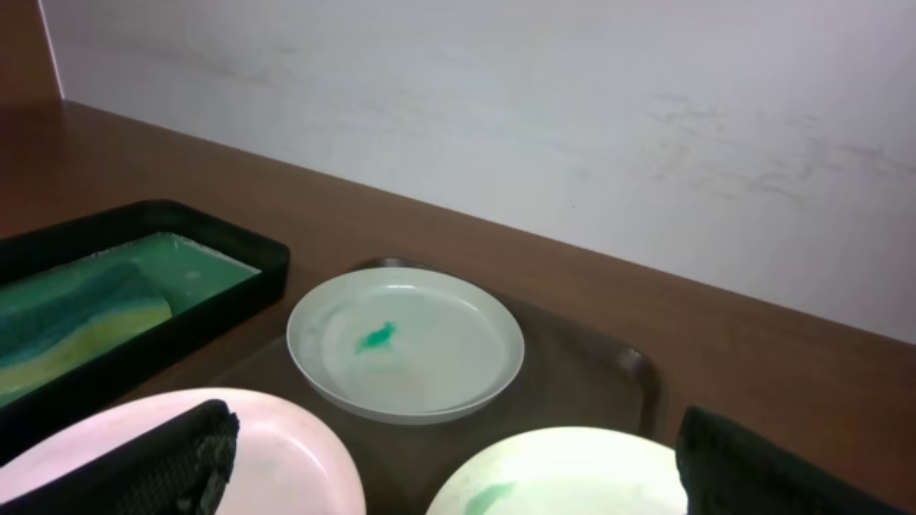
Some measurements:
Query: How much more must the gripper move forward for its fingers to be level with the dark tray at x=78, y=394?
Result: 14 centimeters or so.
Query: To grab the smeared plate at x=294, y=472, do I steer left or right?
Result: Confirmed: left.
Query: gripper to the sponge at x=67, y=329: go left or go right?
Result: Should be left.
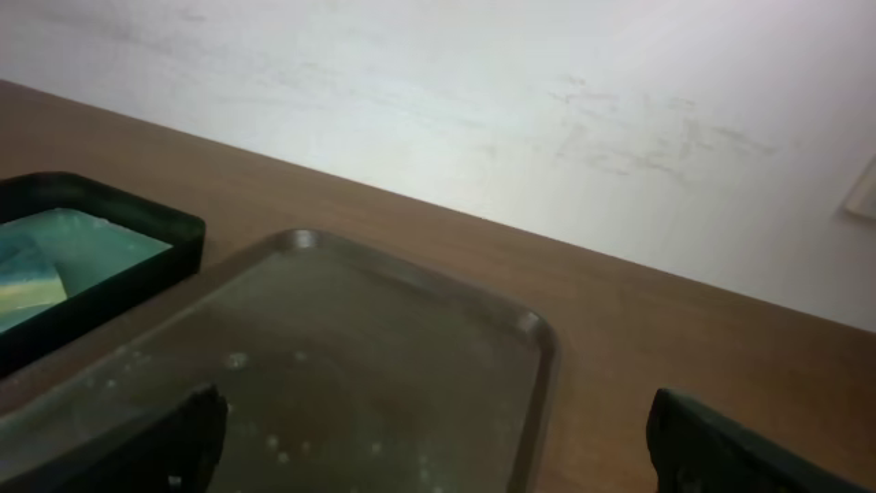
Query: How much more must the gripper move forward for its fingers to be level with the dark tray at x=378, y=367?
Result: 20 centimeters or so.
Query: To grab the dark tray at x=378, y=367, do I steer left or right?
Result: Confirmed: left.
Query: gripper to the sponge at x=32, y=286: go left or go right?
Result: Should be left.
